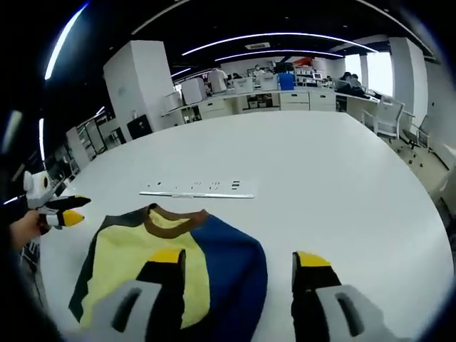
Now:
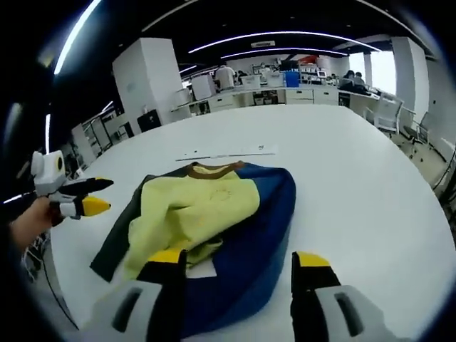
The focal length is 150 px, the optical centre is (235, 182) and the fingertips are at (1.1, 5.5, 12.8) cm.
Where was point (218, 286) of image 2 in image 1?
out of view
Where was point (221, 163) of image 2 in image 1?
[181, 210]
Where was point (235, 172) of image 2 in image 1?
[191, 235]
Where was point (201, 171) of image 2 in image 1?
[156, 221]
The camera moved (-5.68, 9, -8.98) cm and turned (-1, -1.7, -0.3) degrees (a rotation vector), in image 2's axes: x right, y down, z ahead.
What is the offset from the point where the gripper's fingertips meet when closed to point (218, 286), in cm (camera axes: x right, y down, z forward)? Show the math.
Same point in image 1: out of view, so can't triangulate
Estimated depth ~ 13.6 cm
Right of the camera ~ -1.9 cm
Down from the camera ~ 11.5 cm
From the fingertips = (right, down, depth) - fingertips = (-1.9, 11.5, 13.6) - (1.1, 5.5, 12.8) = (-3.0, 6.0, 0.8) cm
Would the fingertips close on that exact spot? no
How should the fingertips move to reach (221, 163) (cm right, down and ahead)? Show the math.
Same point in image 1: (181, 210)
Lens distortion: small
Corrected for the turn = (181, 210) rotated by (1, 1.7, 0.3) degrees = (186, 207)
Disparity in y = 207 - 163 = 44 px
Pixels from centre = 207 - 182 = 25 px
Depth = (focal length * move down - pixels from centre * move ahead) / disparity = (150 * 9 - 25 * (-8.98)) / 44 = (1350 - (-224.5)) / 44 = 1574.5 / 44 = 35.8 cm
Right of the camera ~ -3.5 cm
Down from the camera ~ -4.6 cm
From the fingertips = (right, down, depth) - fingertips = (-3.5, -4.6, 35.8) - (1.1, 5.5, 12.8) = (-4.6, -10.1, 23.0) cm
Would the fingertips close on that exact spot? no
